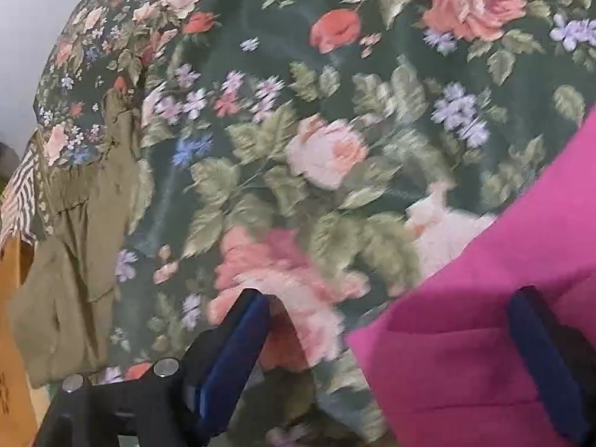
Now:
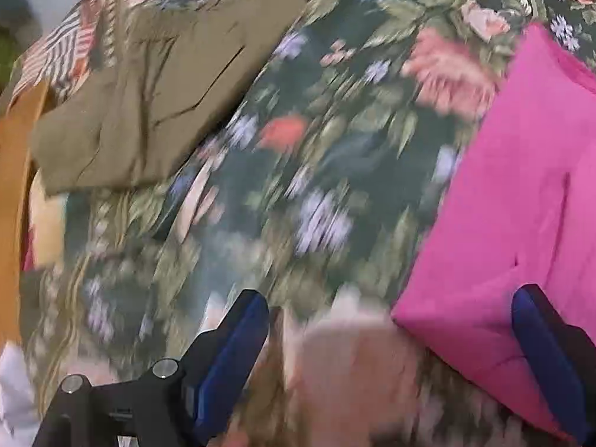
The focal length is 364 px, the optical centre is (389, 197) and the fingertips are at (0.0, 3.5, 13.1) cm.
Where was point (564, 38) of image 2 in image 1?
[460, 125]
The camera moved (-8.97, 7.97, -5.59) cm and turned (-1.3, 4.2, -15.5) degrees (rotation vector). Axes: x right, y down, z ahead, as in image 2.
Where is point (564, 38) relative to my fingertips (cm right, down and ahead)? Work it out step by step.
In image 1: (460, 125)
Lens distortion: too large to triangulate
Depth by eye ≈ 20.1 cm
Right of the camera ≈ 11.4 cm
Down from the camera ≈ -10.4 cm
From the fingertips = (right, down, depth) − fingertips = (11.4, -10.4, 20.1) − (0.0, 3.5, 13.1) = (11.4, -13.9, 7.0) cm
Between the fingers? no
